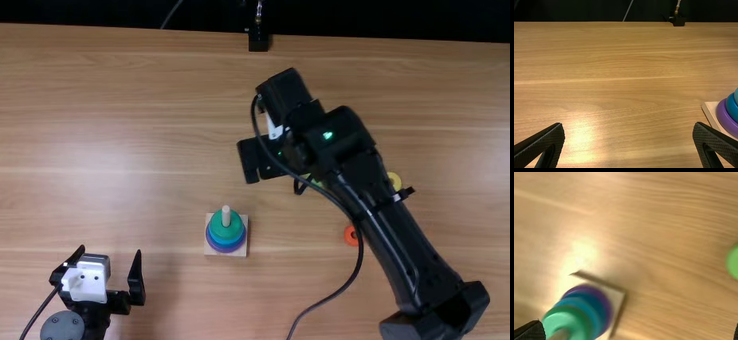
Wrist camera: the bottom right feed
- What is the distance between the camera and the surface at (633, 293)?
[A] 22 inches [B] 42 inches [C] 12 inches
- [C]
- What is the distance between the camera and the surface at (671, 191)?
[A] 6 inches [B] 21 inches [C] 38 inches [D] 11 inches
- [D]
- What is the distance between the camera and the surface at (689, 298)?
[A] 7 inches [B] 11 inches [C] 4 inches
- [B]
